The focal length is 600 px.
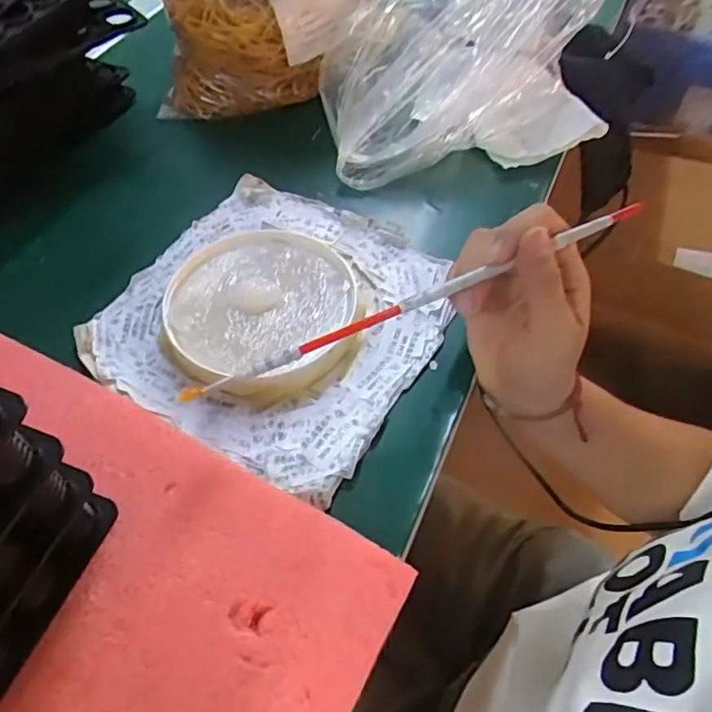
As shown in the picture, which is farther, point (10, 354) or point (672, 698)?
point (10, 354)

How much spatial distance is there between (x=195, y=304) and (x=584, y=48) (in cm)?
41.8

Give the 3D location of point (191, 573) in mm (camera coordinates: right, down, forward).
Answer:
(-79, 104, 285)

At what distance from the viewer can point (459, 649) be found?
54.1cm

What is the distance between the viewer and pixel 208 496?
30.7 cm

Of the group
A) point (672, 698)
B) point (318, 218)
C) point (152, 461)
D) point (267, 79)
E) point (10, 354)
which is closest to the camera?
point (672, 698)

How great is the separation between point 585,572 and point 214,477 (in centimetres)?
38.6

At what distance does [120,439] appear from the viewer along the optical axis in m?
0.327

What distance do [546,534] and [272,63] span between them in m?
0.489

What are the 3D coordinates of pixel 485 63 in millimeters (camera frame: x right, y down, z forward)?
(100, -226, 461)

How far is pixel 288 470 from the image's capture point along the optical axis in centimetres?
32.3

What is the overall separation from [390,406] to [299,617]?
0.411ft

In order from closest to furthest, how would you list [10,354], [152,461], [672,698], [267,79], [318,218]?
[672,698], [152,461], [10,354], [318,218], [267,79]

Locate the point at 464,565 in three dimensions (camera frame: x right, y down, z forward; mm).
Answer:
(105, 203, 578)

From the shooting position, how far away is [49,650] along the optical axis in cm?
26.5

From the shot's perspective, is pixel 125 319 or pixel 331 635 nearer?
pixel 331 635

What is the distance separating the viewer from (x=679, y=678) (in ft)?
0.814

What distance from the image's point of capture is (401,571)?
0.286 metres

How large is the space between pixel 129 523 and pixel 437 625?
35.6 cm

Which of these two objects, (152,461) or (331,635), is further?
(152,461)

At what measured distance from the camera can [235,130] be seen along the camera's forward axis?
0.512m

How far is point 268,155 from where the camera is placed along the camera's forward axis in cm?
50.8

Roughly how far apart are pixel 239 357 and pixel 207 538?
10.7 cm
